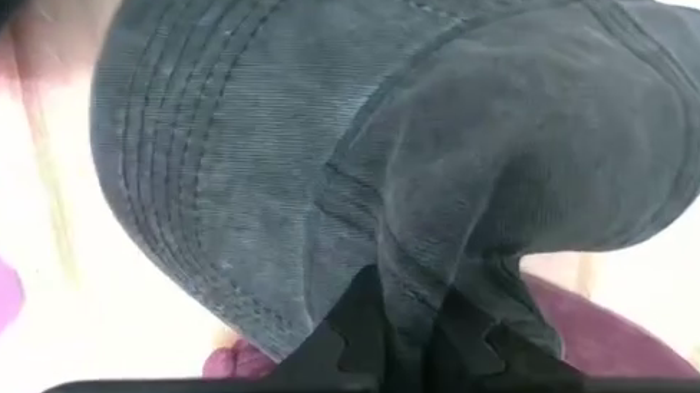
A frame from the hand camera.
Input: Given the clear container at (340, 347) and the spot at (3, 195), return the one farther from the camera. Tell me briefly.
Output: I can't see the clear container here.
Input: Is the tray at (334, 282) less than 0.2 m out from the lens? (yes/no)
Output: I can't find the tray in this picture.
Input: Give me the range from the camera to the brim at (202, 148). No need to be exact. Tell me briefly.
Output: Around 0.14 m.
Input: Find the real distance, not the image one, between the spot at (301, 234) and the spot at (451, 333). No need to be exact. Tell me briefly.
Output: About 0.07 m, straight-line.
